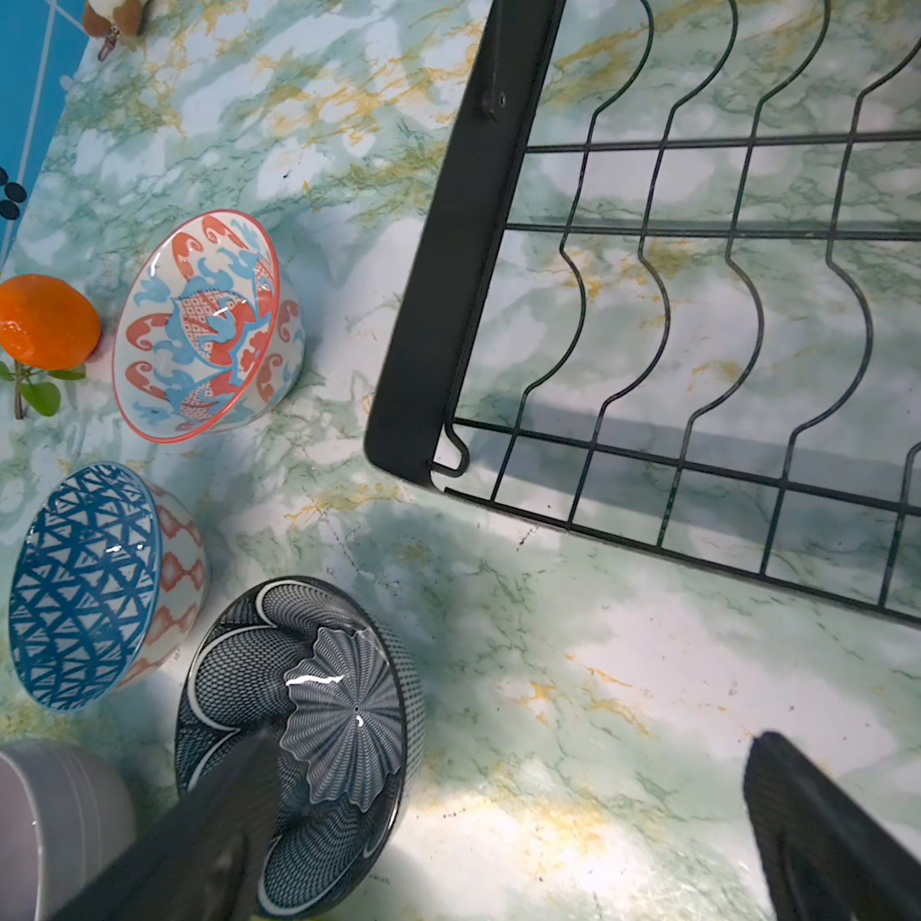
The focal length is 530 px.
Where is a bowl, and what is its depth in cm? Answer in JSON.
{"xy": [111, 574], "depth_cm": 30.5}
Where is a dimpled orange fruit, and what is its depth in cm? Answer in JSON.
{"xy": [43, 317], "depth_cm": 36.6}
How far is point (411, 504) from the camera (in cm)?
27.1
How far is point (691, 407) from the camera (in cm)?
22.6
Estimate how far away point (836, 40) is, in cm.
23.7
